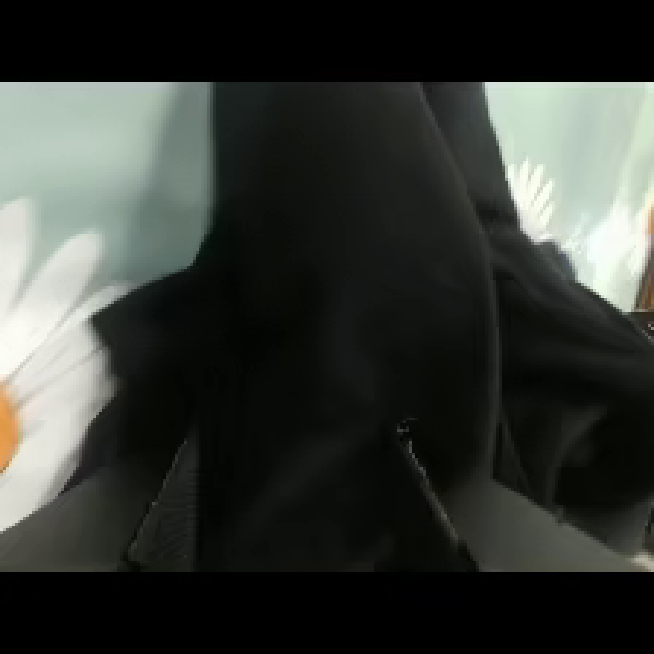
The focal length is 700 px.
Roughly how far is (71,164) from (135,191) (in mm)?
21

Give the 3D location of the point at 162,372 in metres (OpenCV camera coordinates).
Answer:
(-0.042, 0.010, 0.207)

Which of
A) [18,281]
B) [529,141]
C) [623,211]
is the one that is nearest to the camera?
[18,281]

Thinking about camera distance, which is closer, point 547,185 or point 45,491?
point 45,491

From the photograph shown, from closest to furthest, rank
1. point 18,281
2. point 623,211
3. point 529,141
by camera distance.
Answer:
point 18,281, point 529,141, point 623,211

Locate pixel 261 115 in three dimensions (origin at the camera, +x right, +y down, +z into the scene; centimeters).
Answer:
(-1.3, -6.8, 21.2)

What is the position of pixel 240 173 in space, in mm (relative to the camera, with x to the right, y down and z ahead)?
(-19, -50, 213)

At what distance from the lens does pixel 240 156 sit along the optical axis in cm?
21.2

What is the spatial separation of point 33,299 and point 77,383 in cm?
3.0

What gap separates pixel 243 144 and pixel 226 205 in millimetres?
19

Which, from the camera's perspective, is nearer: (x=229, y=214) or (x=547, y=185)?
(x=229, y=214)

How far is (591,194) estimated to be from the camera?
1.531 feet

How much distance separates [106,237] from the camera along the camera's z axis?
0.192 metres

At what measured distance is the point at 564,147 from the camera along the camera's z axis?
0.410 metres

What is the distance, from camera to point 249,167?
0.212 metres

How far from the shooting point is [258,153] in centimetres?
21.2

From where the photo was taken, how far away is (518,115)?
350 mm

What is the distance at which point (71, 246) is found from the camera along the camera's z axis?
0.184m

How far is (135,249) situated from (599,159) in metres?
0.366

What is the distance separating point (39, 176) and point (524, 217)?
0.293 m

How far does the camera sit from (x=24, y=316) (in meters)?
0.179

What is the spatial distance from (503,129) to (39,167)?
0.802 feet

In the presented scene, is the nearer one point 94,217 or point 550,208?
point 94,217
